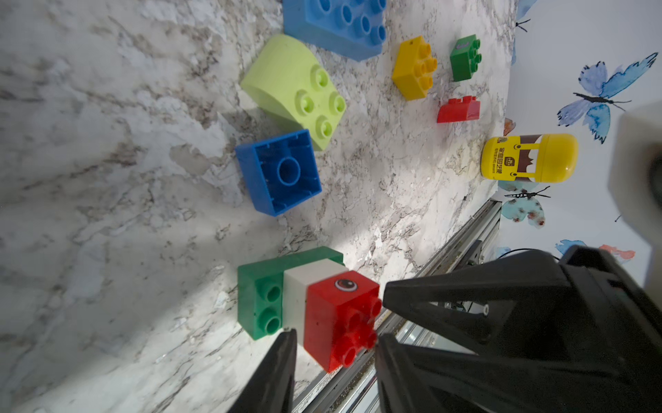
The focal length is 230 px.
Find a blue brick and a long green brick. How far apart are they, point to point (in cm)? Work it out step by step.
Blue brick: at (277, 162), depth ~ 10.9 cm
Long green brick: at (258, 276), depth ~ 11.7 cm
Offset in the image plane ~ 5.3 cm
Depth offset = 11.7 - 10.9 = 0.8 cm
Total distance = sqrt(offset in the image plane**2 + depth offset**2) = sqrt(5.3**2 + 0.8**2) = 5.4 cm
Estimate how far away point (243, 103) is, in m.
0.118
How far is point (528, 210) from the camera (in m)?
0.593
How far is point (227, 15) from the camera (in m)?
0.107
